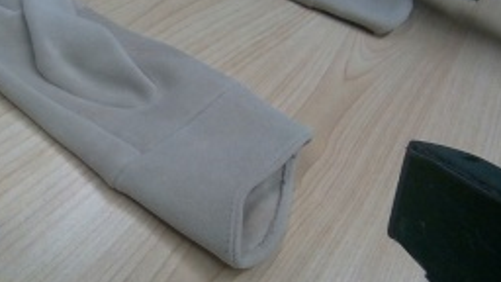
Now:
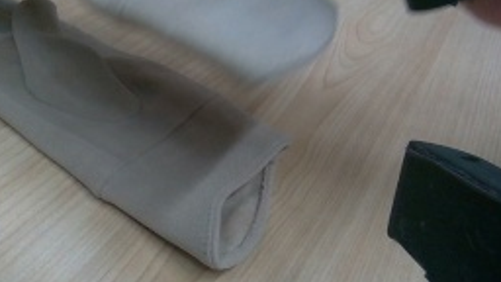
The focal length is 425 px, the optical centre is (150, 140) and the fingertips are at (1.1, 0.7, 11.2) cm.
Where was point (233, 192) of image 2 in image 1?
[255, 187]
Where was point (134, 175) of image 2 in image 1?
[150, 165]
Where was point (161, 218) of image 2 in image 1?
[179, 212]
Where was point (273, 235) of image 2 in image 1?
[293, 234]
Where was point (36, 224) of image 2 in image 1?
[46, 214]
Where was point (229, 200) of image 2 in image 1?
[251, 195]
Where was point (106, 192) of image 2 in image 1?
[121, 183]
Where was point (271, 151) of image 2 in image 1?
[293, 145]
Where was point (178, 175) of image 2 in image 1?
[197, 167]
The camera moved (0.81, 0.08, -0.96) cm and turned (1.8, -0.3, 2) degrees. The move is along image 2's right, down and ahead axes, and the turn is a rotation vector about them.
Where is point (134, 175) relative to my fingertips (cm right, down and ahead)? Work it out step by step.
Match in image 1: (150, 165)
Lens distortion: small
Corrected for the turn = (150, 165) rotated by (-1.8, 0.3, -2) degrees = (153, 178)
Shift in x = 153 - 134 = 19 px
Pixels from centre = 153 - 150 = 3 px
Depth = (focal length × move right - pixels from centre × move ahead) / shift = (425 × 0.81 - 3 × (-0.96)) / 19 = (344.25 - (-2.88)) / 19 = 347.13 / 19 = 18.3 cm
Right of the camera = (x - centre x) × depth / focal length = (134 - 150) × 18.3 / 425 = -0.7 cm
Down from the camera = (y - centre y) × depth / focal length = (175 - 140) × 18.3 / 425 = 1.5 cm
Offset = (right, down, depth) - fingertips = (-0.7, 1.5, 18.3) - (1.1, 0.7, 11.2) = (-1.8, 0.8, 7.1) cm
Between the fingers? no
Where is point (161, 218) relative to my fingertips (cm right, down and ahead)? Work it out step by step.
Match in image 1: (179, 212)
Lens distortion: small
Corrected for the turn = (179, 212) rotated by (-1.8, 0.3, -2) degrees = (184, 225)
Shift in x = 184 - 161 = 23 px
Pixels from centre = 184 - 150 = 34 px
Depth = (focal length × move right - pixels from centre × move ahead) / shift = (425 × 0.81 - 34 × (-0.96)) / 23 = (344.25 - (-32.64)) / 23 = 376.89 / 23 = 16.4 cm
Right of the camera = (x - centre x) × depth / focal length = (161 - 150) × 16.4 / 425 = 0.4 cm
Down from the camera = (y - centre y) × depth / focal length = (218 - 140) × 16.4 / 425 = 3.0 cm
Offset = (right, down, depth) - fingertips = (0.4, 3.0, 16.4) - (1.1, 0.7, 11.2) = (-0.7, 2.3, 5.2) cm
Between the fingers? no
